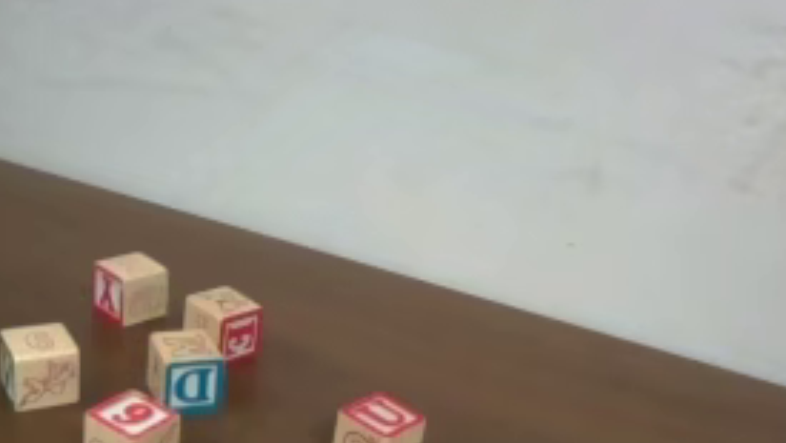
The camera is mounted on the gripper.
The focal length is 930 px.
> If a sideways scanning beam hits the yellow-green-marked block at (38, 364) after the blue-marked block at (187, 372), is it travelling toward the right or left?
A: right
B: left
B
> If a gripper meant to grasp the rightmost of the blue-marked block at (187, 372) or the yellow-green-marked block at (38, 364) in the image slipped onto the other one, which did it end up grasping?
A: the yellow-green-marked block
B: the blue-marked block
A
